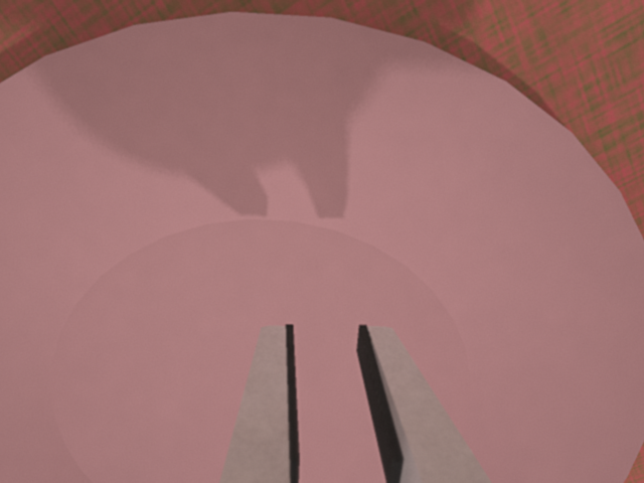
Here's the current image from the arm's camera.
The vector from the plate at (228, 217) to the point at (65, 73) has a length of 0.050 metres.
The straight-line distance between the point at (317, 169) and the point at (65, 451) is 0.126 metres.
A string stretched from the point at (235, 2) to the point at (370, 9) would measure 0.031 metres.
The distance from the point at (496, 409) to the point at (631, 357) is 0.040 metres.
